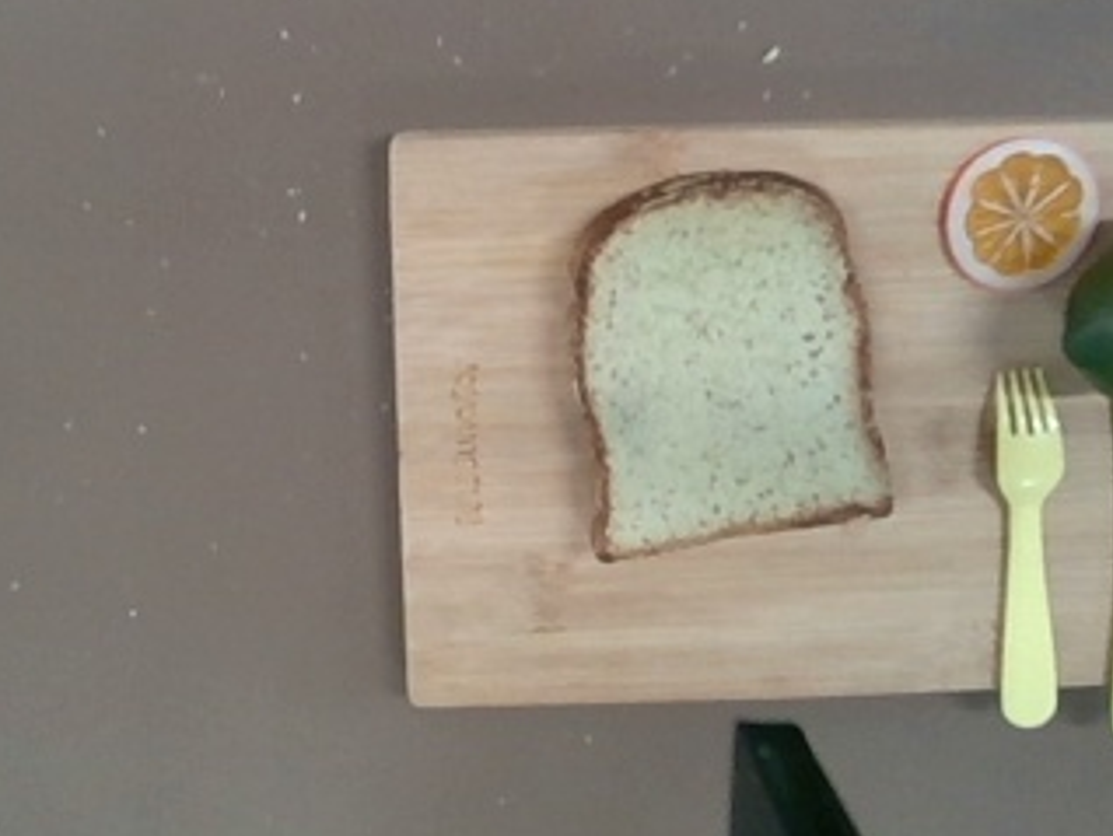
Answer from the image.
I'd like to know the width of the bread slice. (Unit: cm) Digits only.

10.7

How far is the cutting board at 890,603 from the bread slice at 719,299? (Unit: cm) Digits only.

16.3

